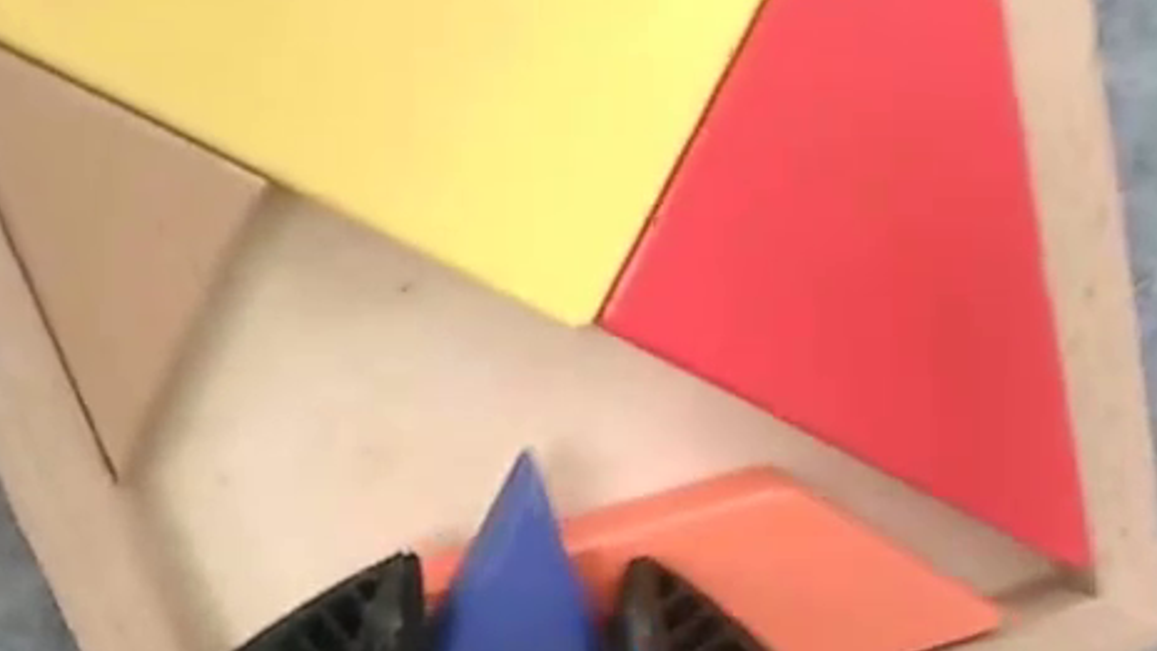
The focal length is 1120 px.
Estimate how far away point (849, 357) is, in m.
0.122
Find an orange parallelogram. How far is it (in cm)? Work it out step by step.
Location: (794, 567)
Opposite edges: (596, 508), (966, 638)
Span in the image = √((966 − 596)² + (638 − 508)²) = 392 px
Physical span ≈ 4.7 cm
Distance from the camera = focal length × physical span ÷ span in the image = 1120 × 4.7 ÷ 392 = 13.4 cm
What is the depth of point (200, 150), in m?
0.108
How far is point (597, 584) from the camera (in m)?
0.125
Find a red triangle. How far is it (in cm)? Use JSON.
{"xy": [868, 240], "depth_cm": 11.9}
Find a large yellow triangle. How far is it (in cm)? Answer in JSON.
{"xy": [442, 53], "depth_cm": 10.9}
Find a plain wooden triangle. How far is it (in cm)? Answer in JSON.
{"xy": [98, 255], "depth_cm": 10.9}
